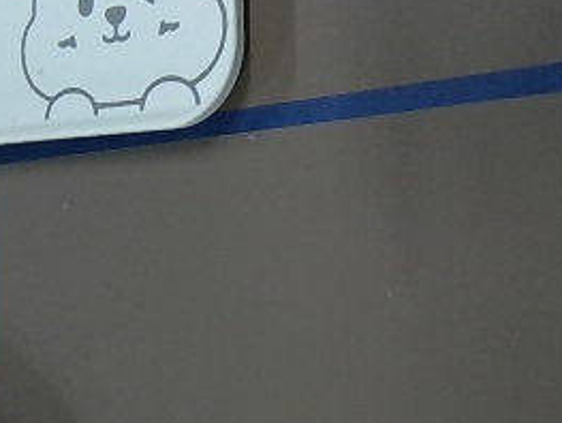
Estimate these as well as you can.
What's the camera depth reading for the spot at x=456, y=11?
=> Approximately 35.4 centimeters.
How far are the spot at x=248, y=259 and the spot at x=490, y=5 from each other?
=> Approximately 13.7 centimeters.
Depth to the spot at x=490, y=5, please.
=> Approximately 34.7 centimeters.
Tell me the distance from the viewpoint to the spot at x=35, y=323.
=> Approximately 46.6 centimeters.
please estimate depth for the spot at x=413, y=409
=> Approximately 35.8 centimeters.
